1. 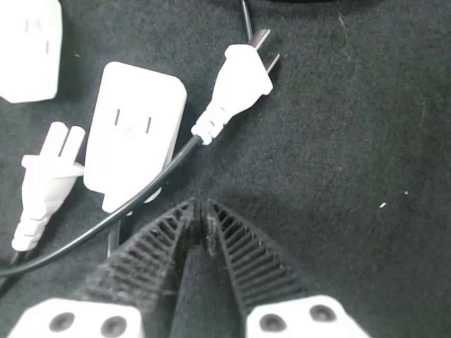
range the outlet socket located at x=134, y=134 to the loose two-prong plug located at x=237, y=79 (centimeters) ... 4
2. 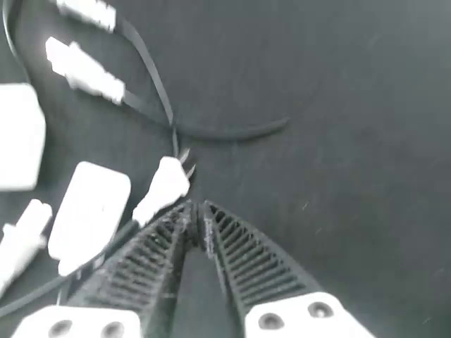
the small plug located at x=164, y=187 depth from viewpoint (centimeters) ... 19
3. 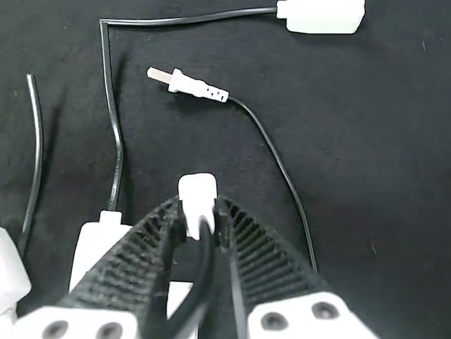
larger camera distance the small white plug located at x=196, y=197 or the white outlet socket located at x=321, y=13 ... white outlet socket
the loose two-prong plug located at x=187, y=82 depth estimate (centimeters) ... 21
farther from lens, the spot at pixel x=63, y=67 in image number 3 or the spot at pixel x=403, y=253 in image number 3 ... spot at pixel x=63, y=67 in image number 3
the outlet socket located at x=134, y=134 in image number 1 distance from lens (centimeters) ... 12
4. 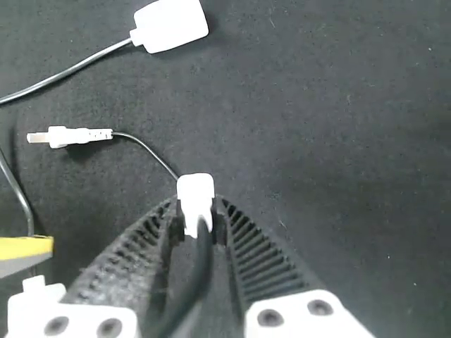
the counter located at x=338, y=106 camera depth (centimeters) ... 21
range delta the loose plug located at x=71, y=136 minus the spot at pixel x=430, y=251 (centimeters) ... 3
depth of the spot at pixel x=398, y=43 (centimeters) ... 22
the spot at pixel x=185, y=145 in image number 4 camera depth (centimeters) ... 22
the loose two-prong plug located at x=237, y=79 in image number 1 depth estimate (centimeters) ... 12
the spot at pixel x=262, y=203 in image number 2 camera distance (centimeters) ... 22
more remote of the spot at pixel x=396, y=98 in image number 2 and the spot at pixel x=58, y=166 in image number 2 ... spot at pixel x=396, y=98 in image number 2
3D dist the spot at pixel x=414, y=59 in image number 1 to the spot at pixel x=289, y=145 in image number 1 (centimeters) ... 7
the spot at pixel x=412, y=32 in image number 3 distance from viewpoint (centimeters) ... 23
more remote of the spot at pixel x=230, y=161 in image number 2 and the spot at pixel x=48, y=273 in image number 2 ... spot at pixel x=230, y=161 in image number 2
